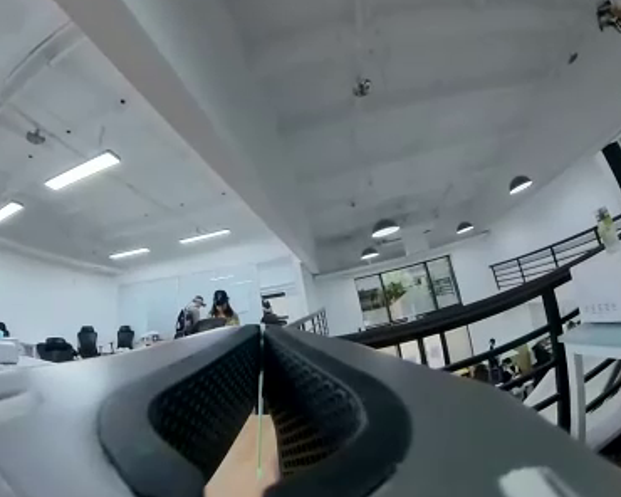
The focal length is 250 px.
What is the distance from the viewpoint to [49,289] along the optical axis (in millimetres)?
4109

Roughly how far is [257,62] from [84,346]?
23.053ft

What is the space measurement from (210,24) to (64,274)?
6.653m

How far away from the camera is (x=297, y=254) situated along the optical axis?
188.63 inches

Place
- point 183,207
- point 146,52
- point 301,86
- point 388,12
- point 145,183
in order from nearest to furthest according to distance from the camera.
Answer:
1. point 146,52
2. point 388,12
3. point 301,86
4. point 145,183
5. point 183,207

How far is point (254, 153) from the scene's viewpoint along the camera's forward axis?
2069 mm

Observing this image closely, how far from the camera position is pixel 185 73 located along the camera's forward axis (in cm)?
92.9

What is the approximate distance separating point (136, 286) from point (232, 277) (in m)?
2.611

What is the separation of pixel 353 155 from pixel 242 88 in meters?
2.902

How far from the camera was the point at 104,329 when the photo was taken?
5.413 m

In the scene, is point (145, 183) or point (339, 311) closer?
point (145, 183)

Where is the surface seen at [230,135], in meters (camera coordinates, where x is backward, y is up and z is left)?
(-1.486, 0.740, 0.512)

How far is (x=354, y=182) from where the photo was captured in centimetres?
554.6

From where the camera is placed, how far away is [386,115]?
368.1cm

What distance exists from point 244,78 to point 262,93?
65.6 cm

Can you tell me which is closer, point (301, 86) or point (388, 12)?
point (388, 12)

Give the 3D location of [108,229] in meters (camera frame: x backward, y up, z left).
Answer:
(-5.128, 0.336, 5.038)

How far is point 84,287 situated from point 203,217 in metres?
3.800

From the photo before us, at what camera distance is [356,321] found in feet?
23.627

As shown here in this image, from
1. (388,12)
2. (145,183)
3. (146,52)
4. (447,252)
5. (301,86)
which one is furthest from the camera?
(447,252)

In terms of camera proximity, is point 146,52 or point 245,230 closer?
point 146,52

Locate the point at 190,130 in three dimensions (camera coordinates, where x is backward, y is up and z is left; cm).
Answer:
(-120.5, 65.6, 66.3)

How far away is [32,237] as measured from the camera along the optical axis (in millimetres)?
3718
